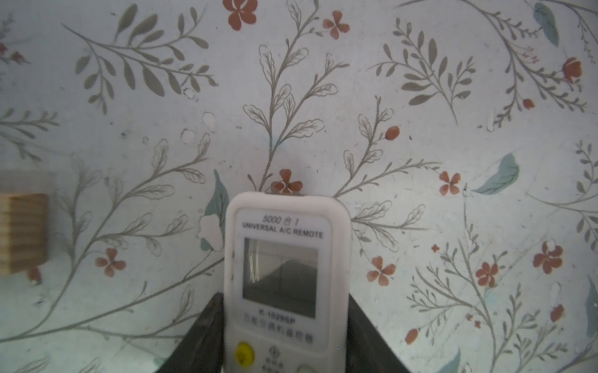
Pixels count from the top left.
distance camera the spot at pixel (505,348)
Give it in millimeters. approx. 111 millimeters
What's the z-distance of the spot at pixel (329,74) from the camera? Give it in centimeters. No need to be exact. approx. 10 centimeters
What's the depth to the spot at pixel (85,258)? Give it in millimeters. approx. 95 millimeters
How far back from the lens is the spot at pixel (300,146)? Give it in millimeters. approx. 101 millimeters
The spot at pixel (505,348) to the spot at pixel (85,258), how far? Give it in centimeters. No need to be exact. approx. 21 centimeters
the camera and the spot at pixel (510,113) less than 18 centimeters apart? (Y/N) Y
